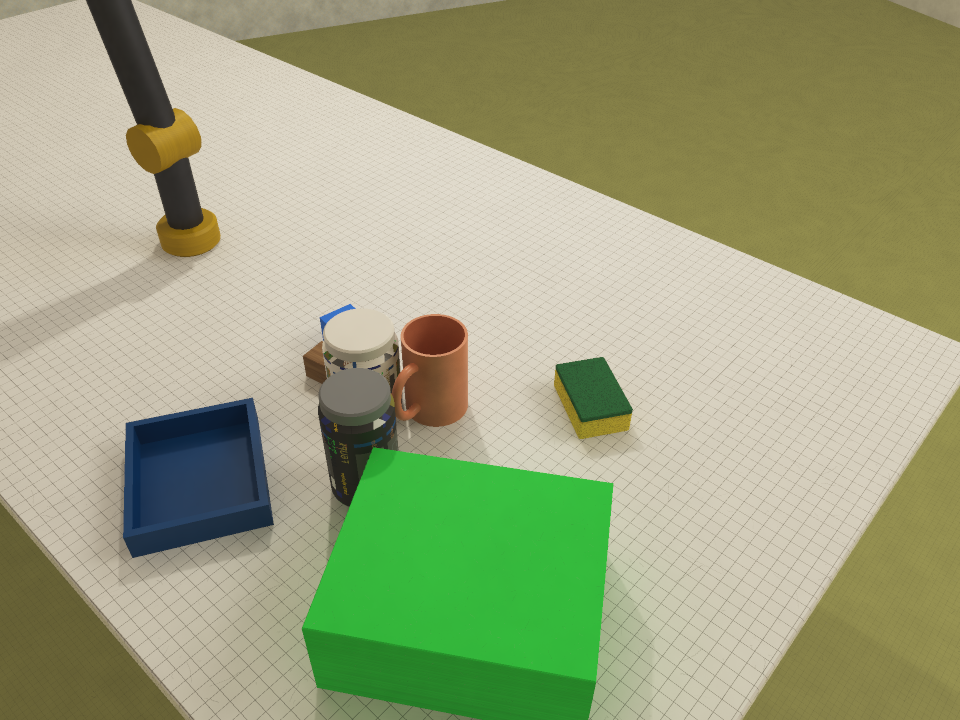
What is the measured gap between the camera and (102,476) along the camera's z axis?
80.3 cm

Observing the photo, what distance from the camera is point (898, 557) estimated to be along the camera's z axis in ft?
4.846

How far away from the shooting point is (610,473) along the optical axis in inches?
31.92

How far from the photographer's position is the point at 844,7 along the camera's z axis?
147.83 inches

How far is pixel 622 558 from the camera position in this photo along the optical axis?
735mm

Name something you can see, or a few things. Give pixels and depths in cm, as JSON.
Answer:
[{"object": "sponge", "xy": [592, 398], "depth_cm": 84.6}, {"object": "tray", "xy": [194, 477], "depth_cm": 79.9}]

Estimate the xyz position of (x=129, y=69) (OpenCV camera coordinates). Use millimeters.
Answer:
(-410, -340, 946)

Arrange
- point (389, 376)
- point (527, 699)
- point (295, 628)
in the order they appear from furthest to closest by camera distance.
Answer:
1. point (389, 376)
2. point (295, 628)
3. point (527, 699)

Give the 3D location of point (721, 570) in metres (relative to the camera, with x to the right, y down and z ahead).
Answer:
(0.217, 0.189, 0.726)

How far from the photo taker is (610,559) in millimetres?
734

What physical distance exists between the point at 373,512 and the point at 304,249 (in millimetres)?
548

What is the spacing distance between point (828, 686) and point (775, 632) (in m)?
0.744

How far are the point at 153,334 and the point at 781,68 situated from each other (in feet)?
9.707

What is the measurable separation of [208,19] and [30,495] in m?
3.003

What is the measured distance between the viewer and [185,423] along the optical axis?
0.831 metres

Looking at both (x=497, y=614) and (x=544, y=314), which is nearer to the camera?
(x=497, y=614)

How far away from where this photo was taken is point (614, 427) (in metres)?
0.844

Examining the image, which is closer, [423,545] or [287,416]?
[423,545]
